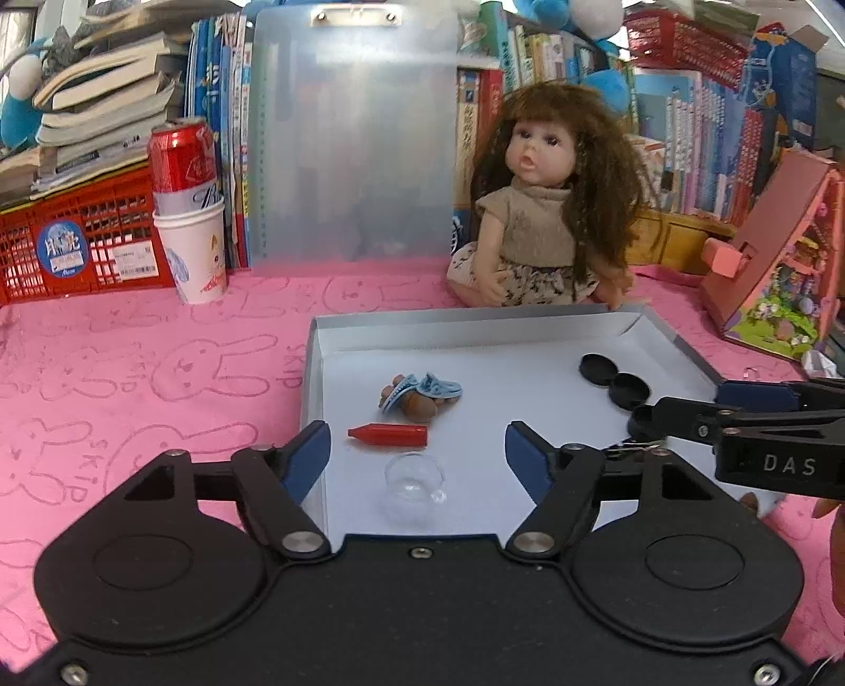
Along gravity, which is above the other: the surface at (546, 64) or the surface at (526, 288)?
surface at (546, 64)
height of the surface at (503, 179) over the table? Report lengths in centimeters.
11.6
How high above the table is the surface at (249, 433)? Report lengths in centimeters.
0.0
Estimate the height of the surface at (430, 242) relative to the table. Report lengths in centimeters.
3.1
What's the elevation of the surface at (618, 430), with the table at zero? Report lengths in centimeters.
0.0
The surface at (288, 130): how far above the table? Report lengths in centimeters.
15.7
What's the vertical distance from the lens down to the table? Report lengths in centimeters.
18.1
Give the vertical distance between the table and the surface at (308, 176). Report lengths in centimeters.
10.5
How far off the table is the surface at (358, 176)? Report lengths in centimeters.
10.3
